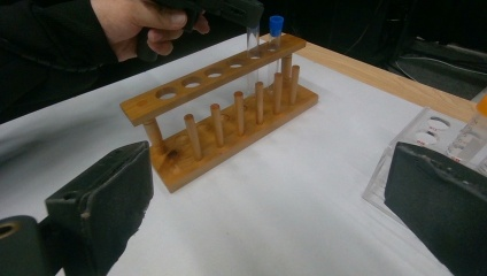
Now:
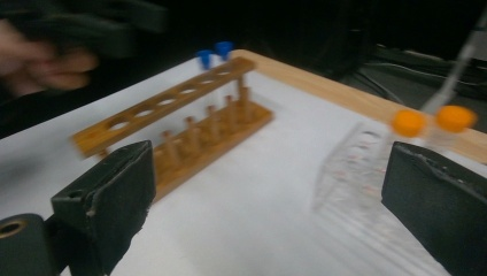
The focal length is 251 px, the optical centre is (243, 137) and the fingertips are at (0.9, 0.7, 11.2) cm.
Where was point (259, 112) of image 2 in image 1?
[303, 94]
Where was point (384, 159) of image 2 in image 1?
[456, 147]
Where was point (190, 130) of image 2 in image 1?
[235, 106]
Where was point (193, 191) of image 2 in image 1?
[234, 169]
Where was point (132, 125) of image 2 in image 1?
[182, 96]
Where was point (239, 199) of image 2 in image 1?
[283, 181]
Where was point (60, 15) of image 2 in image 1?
out of view
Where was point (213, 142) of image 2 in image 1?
[257, 120]
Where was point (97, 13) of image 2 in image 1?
out of view
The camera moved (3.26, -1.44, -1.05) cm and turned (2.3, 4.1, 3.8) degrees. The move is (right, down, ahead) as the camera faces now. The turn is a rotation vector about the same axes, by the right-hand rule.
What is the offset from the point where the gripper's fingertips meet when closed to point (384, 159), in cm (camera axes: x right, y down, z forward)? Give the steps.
Match in image 1: (456, 147)
Lens distortion: small
With the camera's turn undone = (456, 147) rotated by (-2.3, -4.1, -3.8) degrees = (428, 143)
Disparity in x = 428 - 384 = 44 px
Pixels from centre = 428 - 243 = 185 px
Depth = (focal length * move right - pixels from centre * move ahead) / disparity = (251 * 3.26 - 185 * (-1.05)) / 44 = (818.26 - (-194.25)) / 44 = 1012.51 / 44 = 23.0 cm
Right of the camera: about 13.1 cm
Down from the camera: about 2.0 cm
From the fingertips = (right, down, depth) - fingertips = (13.1, 2.0, 23.0) - (0.9, 0.7, 11.2) = (12.2, 1.3, 11.8) cm
Would the fingertips close on that exact spot? no
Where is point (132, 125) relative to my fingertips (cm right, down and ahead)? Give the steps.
Match in image 1: (182, 96)
Lens distortion: small
With the camera's turn undone = (182, 96) rotated by (-2.3, -4.1, -3.8) degrees = (161, 110)
Disparity in x = 161 - 132 = 29 px
Pixels from centre = 161 - 243 = -82 px
Depth = (focal length * move right - pixels from centre * move ahead) / disparity = (251 * 3.26 - (-82) * (-1.05)) / 29 = (818.26 - 86.1) / 29 = 732.16 / 29 = 25.2 cm
Right of the camera = (x - centre x) * depth / focal length = (132 - 243) * 25.2 / 251 = -11.1 cm
Down from the camera = (y - centre y) * depth / focal length = (125 - 137) * 25.2 / 251 = -1.2 cm
From the fingertips = (right, down, depth) - fingertips = (-11.1, -1.2, 25.2) - (0.9, 0.7, 11.2) = (-12.0, -1.9, 14.0) cm
Would the fingertips close on that exact spot? no
